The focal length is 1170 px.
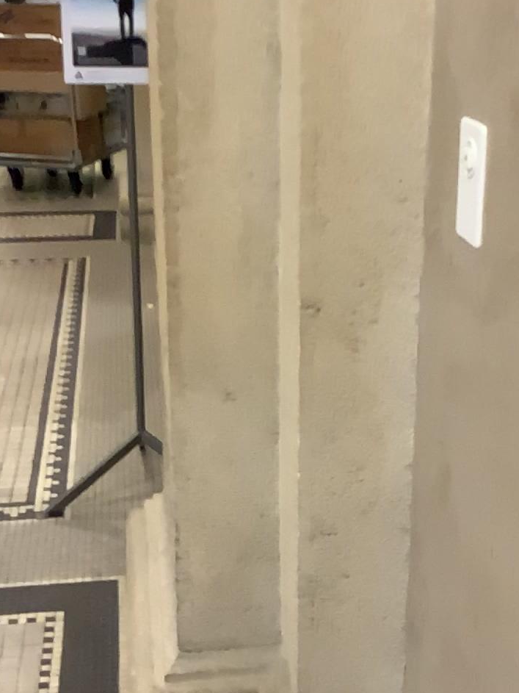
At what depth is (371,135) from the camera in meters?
1.56

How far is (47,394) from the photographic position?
3834 mm

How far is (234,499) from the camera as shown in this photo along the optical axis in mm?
1906

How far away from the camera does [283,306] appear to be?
169 centimetres

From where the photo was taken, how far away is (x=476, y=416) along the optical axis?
142cm

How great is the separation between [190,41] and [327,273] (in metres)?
0.39

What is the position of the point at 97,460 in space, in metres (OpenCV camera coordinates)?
(-0.47, 0.33, 3.34)

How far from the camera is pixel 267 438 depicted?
6.16 feet

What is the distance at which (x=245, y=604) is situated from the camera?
6.48ft

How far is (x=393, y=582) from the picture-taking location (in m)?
1.81

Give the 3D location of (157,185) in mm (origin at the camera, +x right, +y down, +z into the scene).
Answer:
(-153, -241, 1749)

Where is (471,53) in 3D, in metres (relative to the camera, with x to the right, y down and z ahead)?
(0.25, -0.34, 1.36)

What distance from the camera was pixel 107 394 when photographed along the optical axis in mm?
3608
